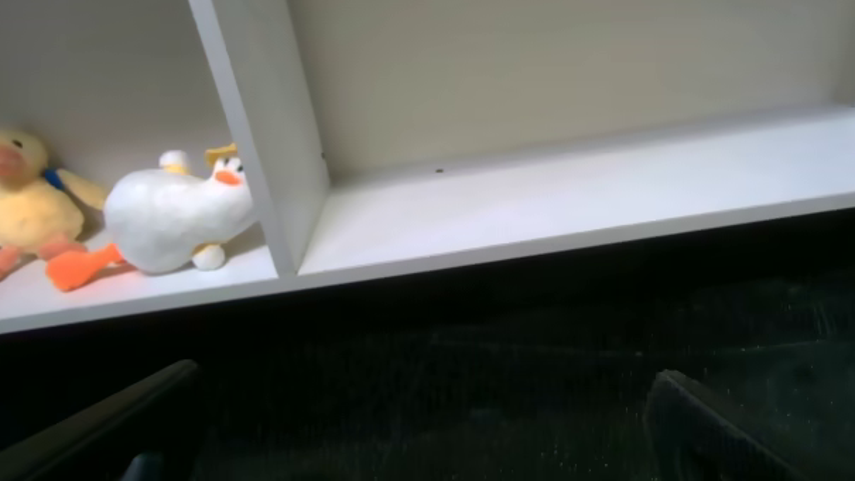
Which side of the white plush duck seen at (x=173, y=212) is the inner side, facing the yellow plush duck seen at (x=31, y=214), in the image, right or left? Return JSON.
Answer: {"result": "left"}
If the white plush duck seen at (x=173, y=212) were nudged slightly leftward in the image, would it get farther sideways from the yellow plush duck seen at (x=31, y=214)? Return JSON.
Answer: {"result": "no"}
